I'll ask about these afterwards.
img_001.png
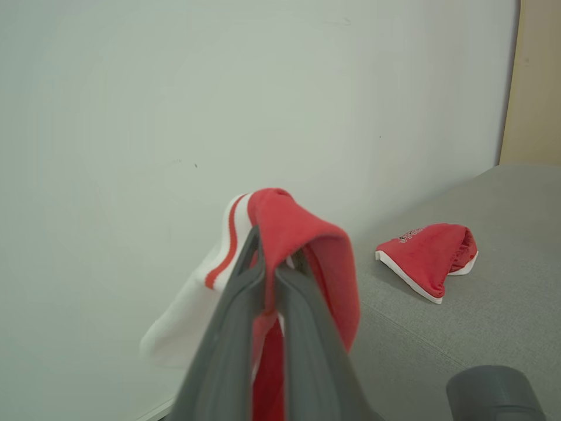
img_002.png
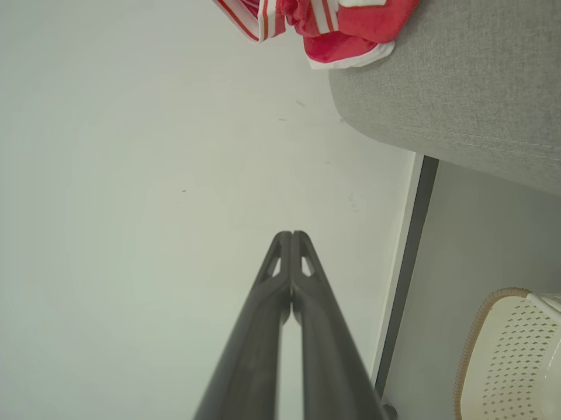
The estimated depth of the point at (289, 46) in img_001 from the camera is 616 mm.
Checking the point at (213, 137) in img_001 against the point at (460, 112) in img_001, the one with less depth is the point at (213, 137) in img_001.
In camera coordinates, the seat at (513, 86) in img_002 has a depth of 132 mm.
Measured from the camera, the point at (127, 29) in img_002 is 522 mm away.
